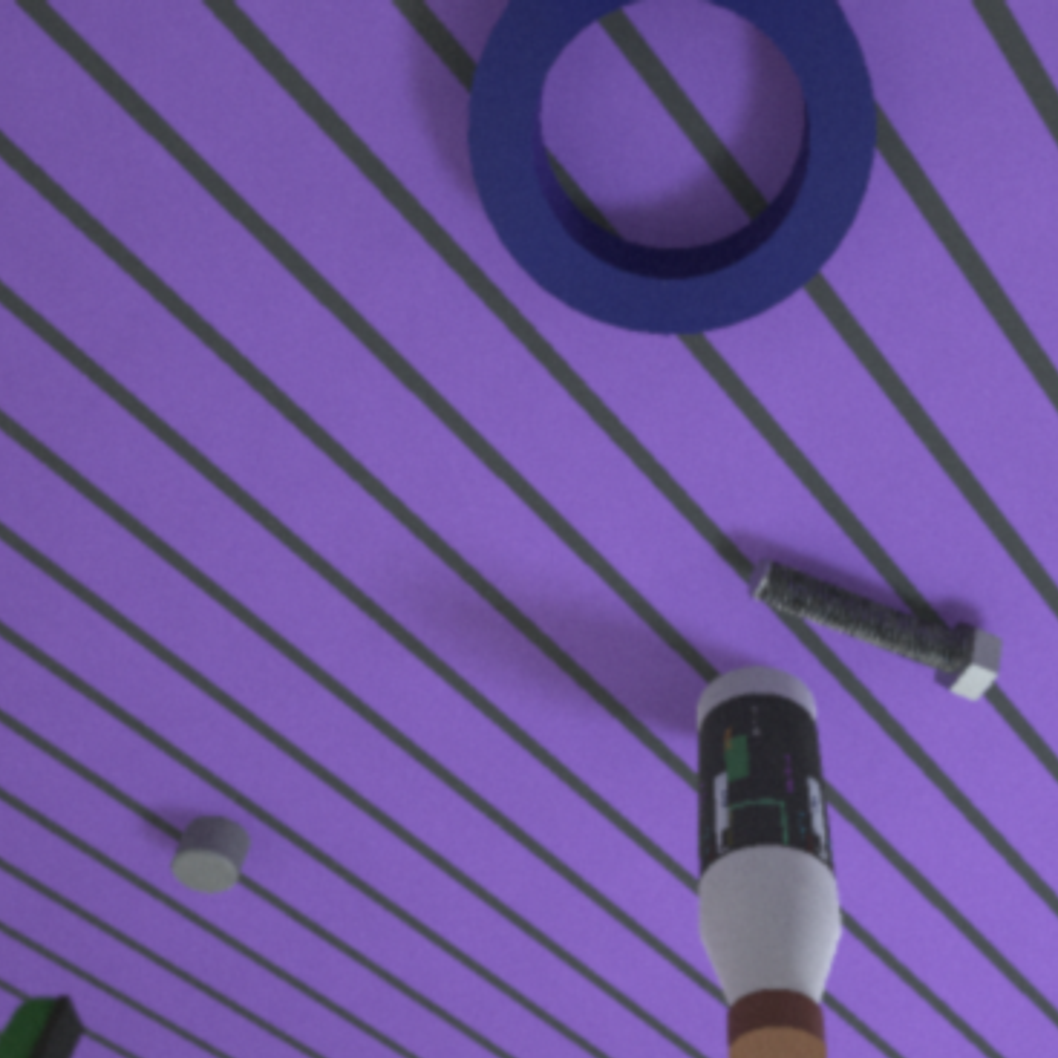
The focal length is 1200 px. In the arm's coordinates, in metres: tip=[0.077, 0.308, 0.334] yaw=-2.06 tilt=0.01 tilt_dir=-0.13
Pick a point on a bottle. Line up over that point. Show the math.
Bottle: at (765, 869)
Going straight down, the gripper lands at: (648, 168)
Offset right in the picture ~ 0.042 m
Offset up in the picture ~ -0.194 m
Picture right, in the arm's axes = (cos(yaw), sin(yaw)) = (cos(-2.06), sin(-2.06)) = (-0.470, -0.883)
Picture up, in the arm's axes = (-sin(yaw), cos(yaw)) = (0.883, -0.470)
Move = offset right * picture right + offset up * picture up = 0.042 * (-0.470, -0.883) + (-0.194) * (0.883, -0.470) = (-0.191, 0.054) m
Target = tip + move = (0.077, 0.308) + (-0.191, 0.054) = (-0.114, 0.362) m
Distance to move = sqrt((-0.191)**2 + 0.054**2) = 0.198 m
Already lined up (within 0.02 m)? 0.198 >= 0.02, so no
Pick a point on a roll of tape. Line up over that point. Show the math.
Roll of tape: at (673, 275)
Going straight down, the gripper lands at: (648, 168)
Offset right in the picture ~ 0.008 m
Offset up in the picture ~ -0.024 m
Picture right, in the arm's axes = (cos(yaw), sin(yaw)) = (cos(-2.06), sin(-2.06)) = (-0.470, -0.883)
Picture up, in the arm's axes = (-sin(yaw), cos(yaw)) = (0.883, -0.470)
Move = offset right * picture right + offset up * picture up = 0.008 * (-0.470, -0.883) + (-0.024) * (0.883, -0.470) = (-0.025, 0.004) m
Target = tip + move = (0.077, 0.308) + (-0.025, 0.004) = (0.052, 0.312) m
Distance to move = sqrt((-0.025)**2 + 0.004**2) = 0.025 m
Already lined up (within 0.02 m)? 0.025 >= 0.02, so no
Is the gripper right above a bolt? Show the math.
Bolt: at (886, 627)
Going straight down, the gripper lands at: (648, 168)
Offset right in the picture ~ 0.087 m
Offset up in the picture ~ -0.157 m
Picture right, in the arm's axes = (cos(yaw), sin(yaw)) = (cos(-2.06), sin(-2.06)) = (-0.470, -0.883)
Picture up, in the arm's axes = (-sin(yaw), cos(yaw)) = (0.883, -0.470)
Move = offset right * picture right + offset up * picture up = 0.087 * (-0.470, -0.883) + (-0.157) * (0.883, -0.470) = (-0.180, -0.003) m
Target = tip + move = (0.077, 0.308) + (-0.180, -0.003) = (-0.103, 0.305) m
Distance to move = sqrt((-0.180)**2 + (-0.003)**2) = 0.180 m
Lined up (within 0.02 m)? 0.180 >= 0.02, so no
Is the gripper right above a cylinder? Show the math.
Cylinder: at (211, 854)
Going straight down, the gripper lands at: (648, 168)
Offset right in the picture ~ -0.185 m
Offset up in the picture ~ -0.289 m
Picture right, in the arm's axes = (cos(yaw), sin(yaw)) = (cos(-2.06), sin(-2.06)) = (-0.470, -0.883)
Picture up, in the arm's axes = (-sin(yaw), cos(yaw)) = (0.883, -0.470)
Move = offset right * picture right + offset up * picture up = -0.185 * (-0.470, -0.883) + (-0.289) * (0.883, -0.470) = (-0.168, 0.299) m
Target = tip + move = (0.077, 0.308) + (-0.168, 0.299) = (-0.091, 0.607) m
Distance to move = sqrt((-0.168)**2 + 0.299**2) = 0.343 m
Lined up (within 0.02 m)? 0.343 >= 0.02, so no
